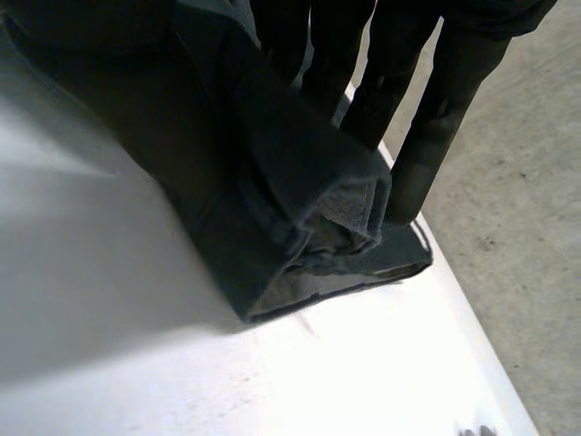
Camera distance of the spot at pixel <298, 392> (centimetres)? 16.8 centimetres
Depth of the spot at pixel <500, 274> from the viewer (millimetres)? 577 millimetres
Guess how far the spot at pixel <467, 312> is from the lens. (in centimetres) 55.1 centimetres
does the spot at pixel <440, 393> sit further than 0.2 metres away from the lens yes
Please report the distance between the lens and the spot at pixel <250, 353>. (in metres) 0.158 metres
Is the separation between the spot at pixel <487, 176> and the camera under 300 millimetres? no
